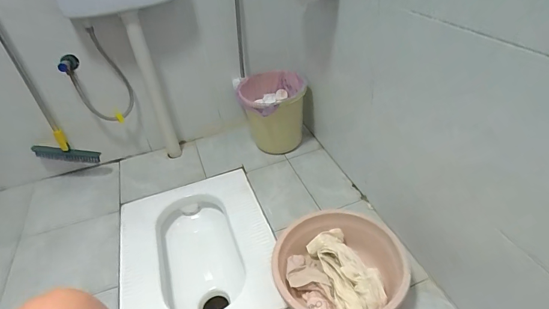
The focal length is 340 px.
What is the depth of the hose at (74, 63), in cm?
112.9
